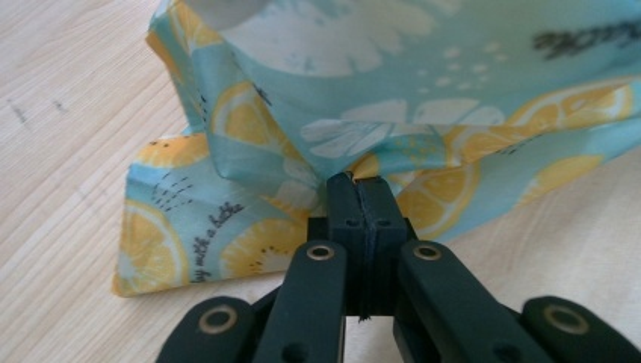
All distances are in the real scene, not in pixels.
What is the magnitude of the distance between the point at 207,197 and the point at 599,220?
0.148 metres

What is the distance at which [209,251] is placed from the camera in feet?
0.420

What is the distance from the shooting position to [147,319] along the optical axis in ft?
0.444

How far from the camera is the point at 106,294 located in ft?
0.470

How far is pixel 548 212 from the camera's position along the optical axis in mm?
127

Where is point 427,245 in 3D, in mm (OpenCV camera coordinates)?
(24, 14, 74)

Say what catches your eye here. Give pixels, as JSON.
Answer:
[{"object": "cloth", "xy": [303, 152]}]

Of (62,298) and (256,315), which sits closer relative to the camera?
(256,315)

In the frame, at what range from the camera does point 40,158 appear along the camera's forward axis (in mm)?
186

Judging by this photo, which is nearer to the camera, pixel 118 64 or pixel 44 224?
pixel 44 224

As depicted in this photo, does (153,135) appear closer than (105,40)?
Yes

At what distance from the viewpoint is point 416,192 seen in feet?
0.387

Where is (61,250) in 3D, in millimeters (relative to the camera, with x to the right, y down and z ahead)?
(-125, 33, 157)

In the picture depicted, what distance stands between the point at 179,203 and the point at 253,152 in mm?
38

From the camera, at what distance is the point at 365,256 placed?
0.081 meters

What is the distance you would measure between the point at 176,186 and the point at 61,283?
8.2 centimetres

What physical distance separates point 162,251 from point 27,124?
0.151 metres

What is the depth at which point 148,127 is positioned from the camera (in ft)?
0.596
